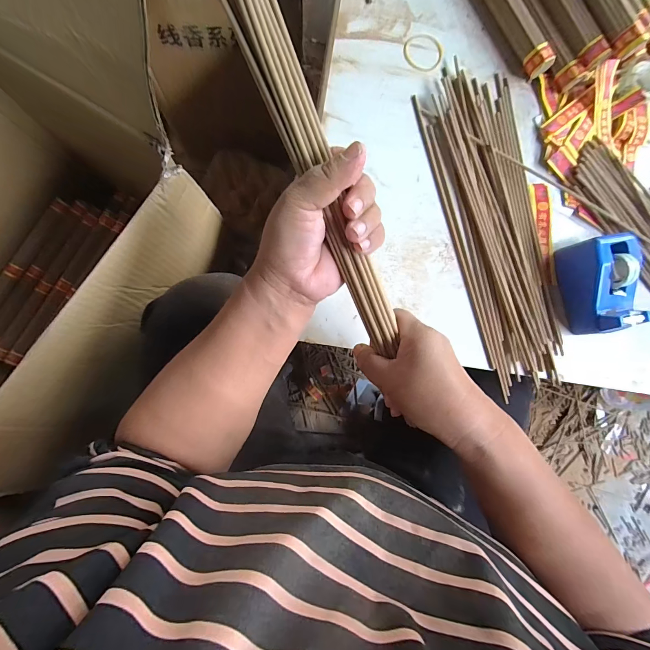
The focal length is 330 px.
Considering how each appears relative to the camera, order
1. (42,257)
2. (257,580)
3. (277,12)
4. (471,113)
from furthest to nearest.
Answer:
(42,257) → (471,113) → (277,12) → (257,580)

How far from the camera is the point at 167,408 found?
9.47 inches

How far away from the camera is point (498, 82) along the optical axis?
387 mm

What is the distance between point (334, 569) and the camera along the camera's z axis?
17.2 centimetres

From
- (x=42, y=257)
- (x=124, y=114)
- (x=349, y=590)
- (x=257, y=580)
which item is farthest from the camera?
(x=42, y=257)

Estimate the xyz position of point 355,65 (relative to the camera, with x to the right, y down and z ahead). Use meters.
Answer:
(0.034, -0.291, 0.367)

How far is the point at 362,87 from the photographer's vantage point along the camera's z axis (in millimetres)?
366

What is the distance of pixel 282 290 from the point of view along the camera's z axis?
0.766 ft

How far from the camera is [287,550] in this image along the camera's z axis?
0.160 m

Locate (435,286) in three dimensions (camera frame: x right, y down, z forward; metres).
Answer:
(0.121, -0.042, 0.360)

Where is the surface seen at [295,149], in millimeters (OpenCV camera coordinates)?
(-19, -113, 212)

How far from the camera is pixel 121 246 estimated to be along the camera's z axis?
34.2cm

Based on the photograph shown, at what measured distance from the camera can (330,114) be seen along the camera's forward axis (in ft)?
1.175

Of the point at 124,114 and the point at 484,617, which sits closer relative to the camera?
the point at 484,617

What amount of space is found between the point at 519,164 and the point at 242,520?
1.465 feet

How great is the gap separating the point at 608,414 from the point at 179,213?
3.429 feet

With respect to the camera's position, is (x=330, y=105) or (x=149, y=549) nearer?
(x=149, y=549)

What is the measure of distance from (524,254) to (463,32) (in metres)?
0.273

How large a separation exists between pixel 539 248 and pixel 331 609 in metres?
0.393

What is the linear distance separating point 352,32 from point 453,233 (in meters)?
0.258

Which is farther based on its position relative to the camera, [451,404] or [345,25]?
[345,25]

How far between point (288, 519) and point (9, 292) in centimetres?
73.5

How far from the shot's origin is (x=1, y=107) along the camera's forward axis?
0.471 m
